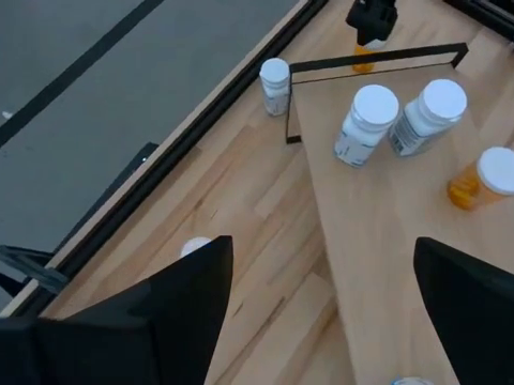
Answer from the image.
Q: If the camera image is displayed rotated a half-turn, which side, left or right, would the white bottle at (372, 117) be on relative to the white cap at (502, 165)?
A: Right.
Q: Suppose the picture is spun 180°: on which side of the white bottle at (372, 117) does the white cap at (502, 165) land, left or right?
A: Left.
